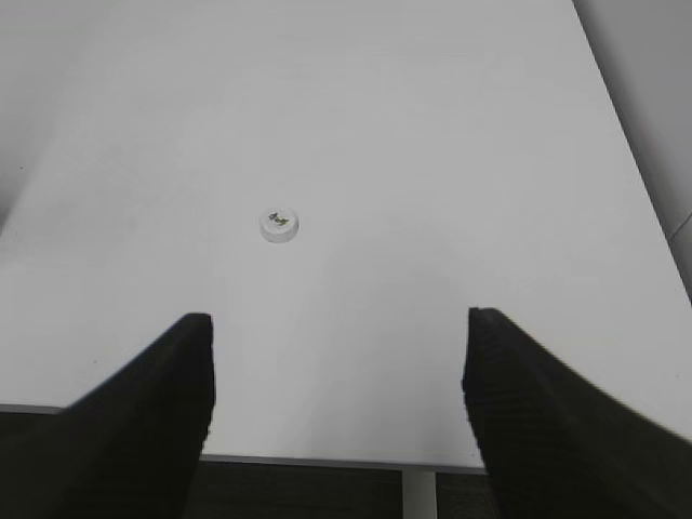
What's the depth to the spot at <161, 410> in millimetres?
88 mm.
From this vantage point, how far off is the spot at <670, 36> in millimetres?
511 mm.
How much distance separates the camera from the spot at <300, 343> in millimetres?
377 mm.
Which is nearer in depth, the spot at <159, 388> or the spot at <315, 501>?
The spot at <159, 388>.
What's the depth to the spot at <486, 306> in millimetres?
410 mm.
